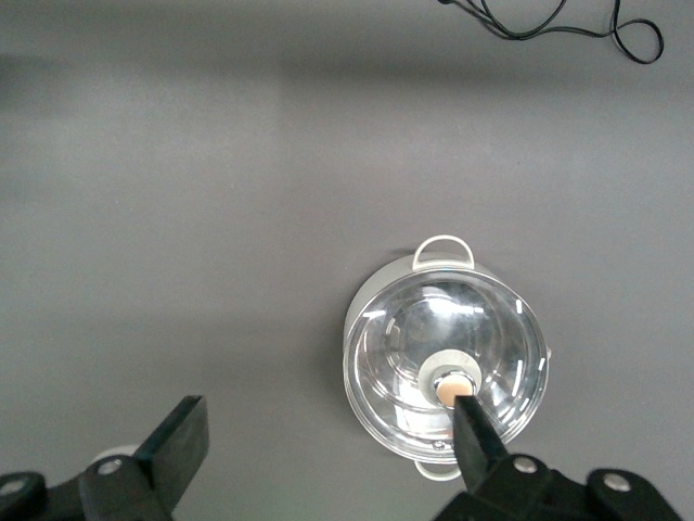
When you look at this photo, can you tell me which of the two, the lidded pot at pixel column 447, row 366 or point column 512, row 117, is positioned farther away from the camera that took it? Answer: point column 512, row 117
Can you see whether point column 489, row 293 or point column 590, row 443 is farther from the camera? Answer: point column 590, row 443
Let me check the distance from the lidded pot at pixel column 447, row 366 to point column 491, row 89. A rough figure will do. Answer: 15 inches
